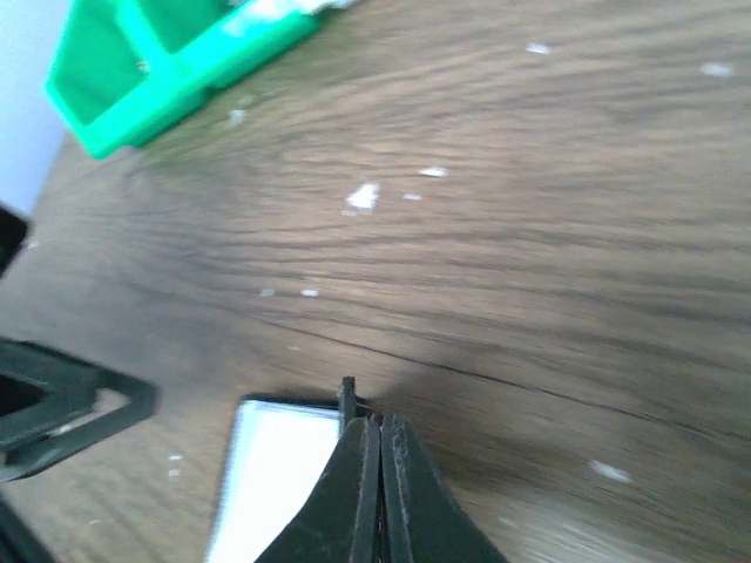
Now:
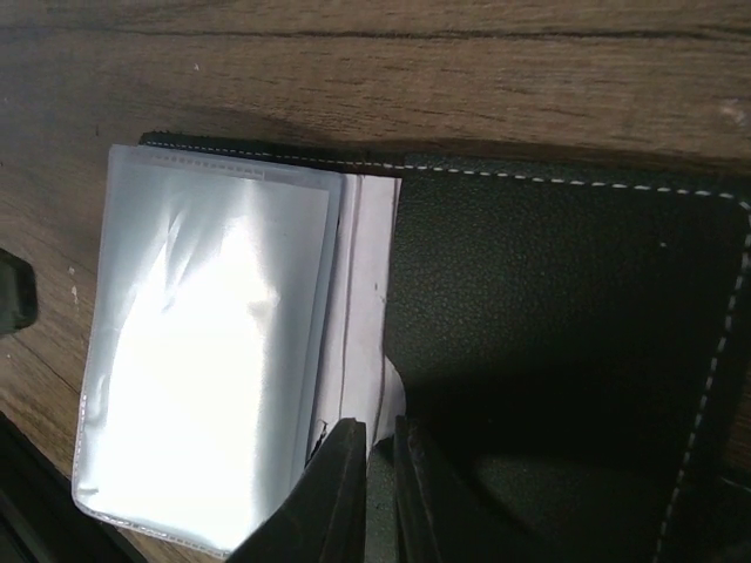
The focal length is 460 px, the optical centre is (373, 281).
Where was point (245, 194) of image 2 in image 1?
[323, 431]
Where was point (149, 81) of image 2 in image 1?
[262, 348]
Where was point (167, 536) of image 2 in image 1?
out of view
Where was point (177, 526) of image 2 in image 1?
out of view
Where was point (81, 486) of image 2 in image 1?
out of view
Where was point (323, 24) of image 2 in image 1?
[367, 344]
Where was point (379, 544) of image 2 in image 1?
out of view
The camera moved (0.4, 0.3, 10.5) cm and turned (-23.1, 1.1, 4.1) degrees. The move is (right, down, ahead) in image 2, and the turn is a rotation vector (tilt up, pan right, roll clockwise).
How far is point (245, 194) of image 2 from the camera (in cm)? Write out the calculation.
In image 1: (323, 431)
Lens distortion: small
Without the rotation = (323, 431) rotated by (23.1, -1.1, -4.1) degrees = (320, 244)
Shift in x = 320 - 245 = 75 px
Pixels from centre = 320 - 373 = -53 px
Depth = (focal length × move right - pixels from centre × move ahead) / shift = (460 × 0.4 - (-53) × 10.5) / 75 = (184 - (-556.5)) / 75 = 740.5 / 75 = 9.9 cm
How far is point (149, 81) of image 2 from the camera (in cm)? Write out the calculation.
In image 1: (262, 348)
Lens distortion: small
Without the rotation = (262, 348) rotated by (23.1, -1.1, -4.1) degrees = (249, 168)
Shift in x = 249 - 149 = 100 px
Pixels from centre = 249 - 373 = -124 px
Depth = (focal length × move right - pixels from centre × move ahead) / shift = (460 × 0.4 - (-124) × 10.5) / 100 = (184 - (-1302)) / 100 = 1486 / 100 = 14.9 cm
